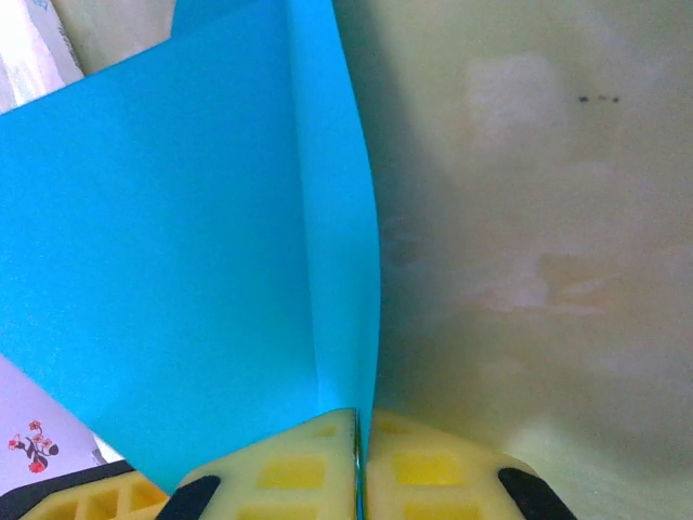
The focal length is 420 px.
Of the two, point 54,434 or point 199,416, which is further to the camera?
point 54,434

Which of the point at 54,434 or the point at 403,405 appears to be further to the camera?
the point at 54,434

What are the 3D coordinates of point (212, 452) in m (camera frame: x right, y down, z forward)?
(-0.034, 0.048, 0.105)

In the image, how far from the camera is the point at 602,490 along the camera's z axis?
67mm

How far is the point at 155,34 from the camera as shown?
11.7 cm

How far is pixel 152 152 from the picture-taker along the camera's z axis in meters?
0.079

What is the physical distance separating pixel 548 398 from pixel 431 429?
0.071ft

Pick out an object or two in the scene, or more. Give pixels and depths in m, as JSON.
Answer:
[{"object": "plane", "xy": [164, 249], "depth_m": 0.085}]

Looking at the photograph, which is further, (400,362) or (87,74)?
(87,74)

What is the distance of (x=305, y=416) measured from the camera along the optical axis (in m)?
0.105

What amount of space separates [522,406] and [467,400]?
1.1 centimetres

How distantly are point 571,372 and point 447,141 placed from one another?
0.041 meters

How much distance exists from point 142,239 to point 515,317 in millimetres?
71

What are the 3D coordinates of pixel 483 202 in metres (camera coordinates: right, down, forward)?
(0.021, -0.009, 0.066)

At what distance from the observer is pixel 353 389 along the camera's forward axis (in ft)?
0.302

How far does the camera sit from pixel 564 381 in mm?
66

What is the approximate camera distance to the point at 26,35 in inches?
7.05

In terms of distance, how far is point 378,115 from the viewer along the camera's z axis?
0.074m
